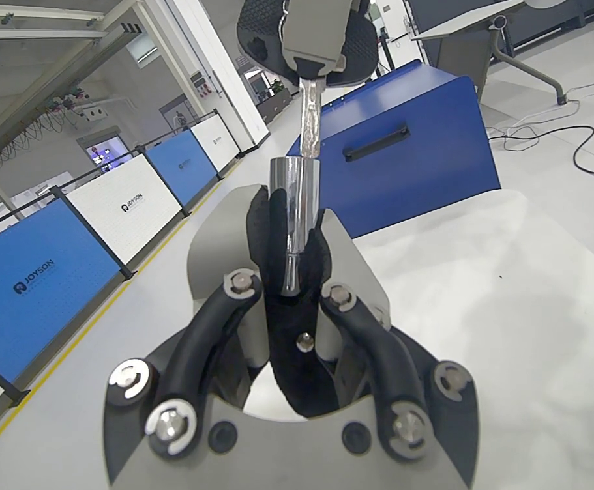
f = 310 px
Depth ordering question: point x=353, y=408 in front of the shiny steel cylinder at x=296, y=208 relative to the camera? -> Yep
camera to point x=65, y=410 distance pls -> Approximately 1.816 metres.
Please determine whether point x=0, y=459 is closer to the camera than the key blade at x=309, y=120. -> Nope
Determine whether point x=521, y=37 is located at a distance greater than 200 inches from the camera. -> Nope
